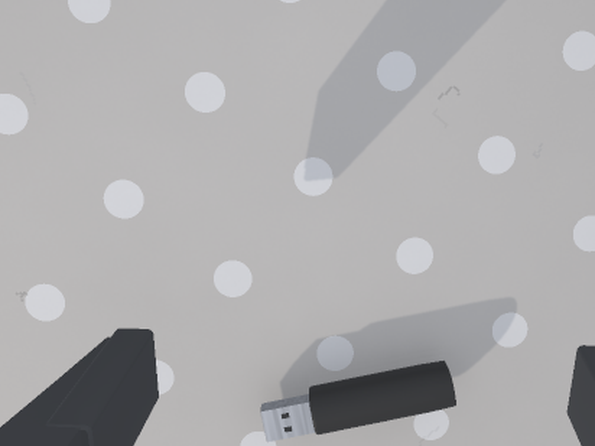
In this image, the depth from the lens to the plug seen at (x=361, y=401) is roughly 157mm.
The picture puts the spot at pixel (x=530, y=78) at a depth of 156mm.
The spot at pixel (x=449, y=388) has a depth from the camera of 156mm.
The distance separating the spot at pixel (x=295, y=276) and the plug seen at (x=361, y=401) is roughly 34mm.
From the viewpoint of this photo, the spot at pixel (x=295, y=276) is 165mm away.
